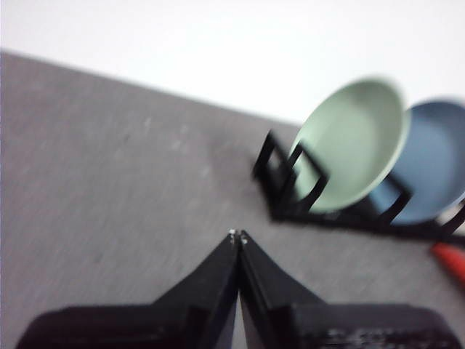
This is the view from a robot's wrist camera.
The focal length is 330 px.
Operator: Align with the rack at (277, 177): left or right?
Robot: Right.
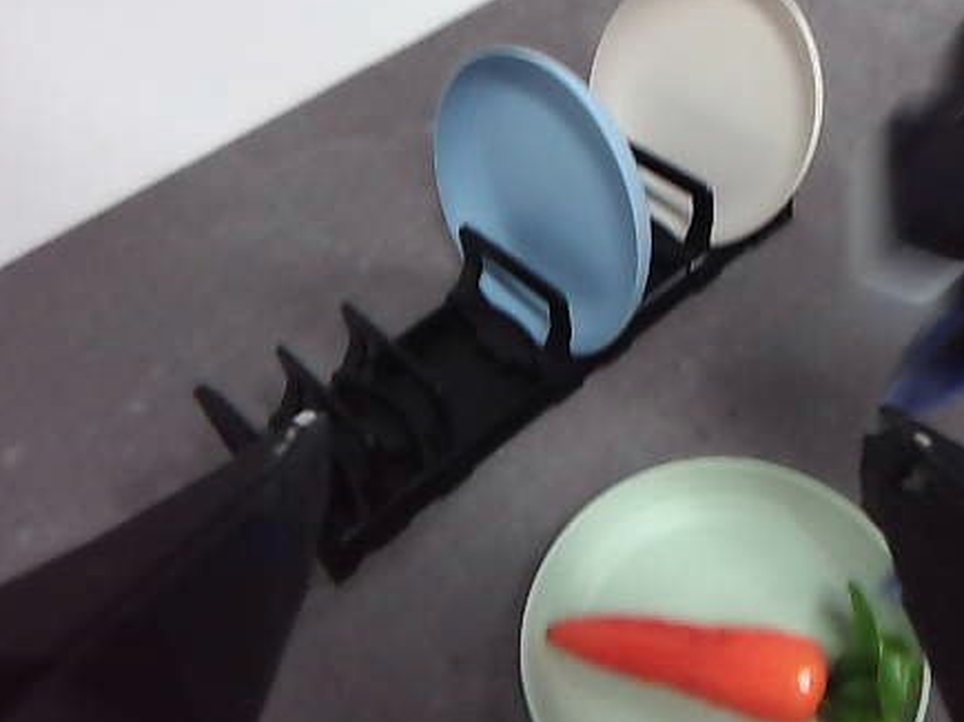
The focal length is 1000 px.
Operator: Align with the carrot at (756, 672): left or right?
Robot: Right.
